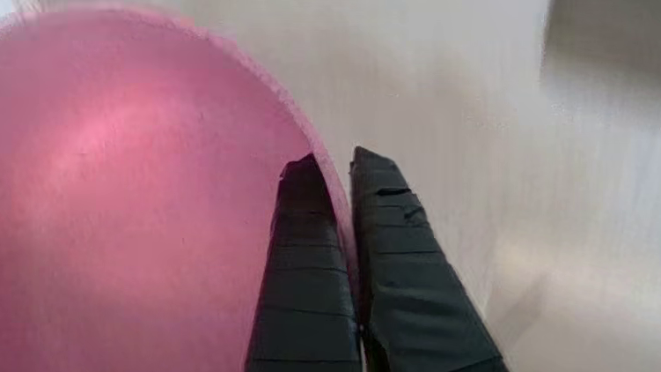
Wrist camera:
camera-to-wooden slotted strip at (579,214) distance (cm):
wooden slotted strip not visible
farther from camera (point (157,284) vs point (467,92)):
point (467,92)
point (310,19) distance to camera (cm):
32.5
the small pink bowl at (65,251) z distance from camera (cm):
16.2
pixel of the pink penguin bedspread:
not in this picture
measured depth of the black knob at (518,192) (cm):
no black knob in this image
